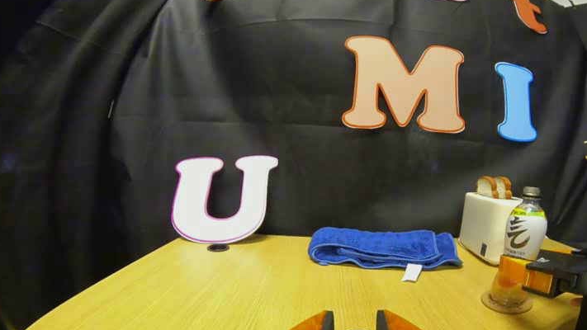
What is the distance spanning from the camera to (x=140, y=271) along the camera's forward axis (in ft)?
1.359

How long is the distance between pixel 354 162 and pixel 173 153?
0.545m

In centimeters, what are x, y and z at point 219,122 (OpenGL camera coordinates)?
(-22.7, 14.7, -77.0)

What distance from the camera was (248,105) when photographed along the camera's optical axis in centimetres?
75.3

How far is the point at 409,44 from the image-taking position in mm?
649

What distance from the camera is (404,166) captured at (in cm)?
66.6

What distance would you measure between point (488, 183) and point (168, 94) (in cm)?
96.0

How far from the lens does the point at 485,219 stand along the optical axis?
452mm

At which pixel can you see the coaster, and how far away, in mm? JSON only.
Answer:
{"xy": [506, 304], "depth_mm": 228}

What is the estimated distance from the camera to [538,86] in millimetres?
552

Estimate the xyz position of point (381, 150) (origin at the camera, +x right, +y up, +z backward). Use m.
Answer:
(0.234, 0.047, -0.678)

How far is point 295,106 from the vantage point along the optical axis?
0.725 m

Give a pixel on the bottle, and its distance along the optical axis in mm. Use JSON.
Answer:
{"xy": [526, 233], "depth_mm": 222}

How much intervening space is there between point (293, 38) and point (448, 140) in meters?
0.567

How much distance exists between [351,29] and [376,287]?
760 millimetres

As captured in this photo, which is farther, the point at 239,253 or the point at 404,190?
the point at 404,190

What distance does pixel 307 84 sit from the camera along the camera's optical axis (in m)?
0.716

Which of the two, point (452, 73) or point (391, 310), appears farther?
point (452, 73)

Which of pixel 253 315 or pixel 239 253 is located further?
pixel 239 253
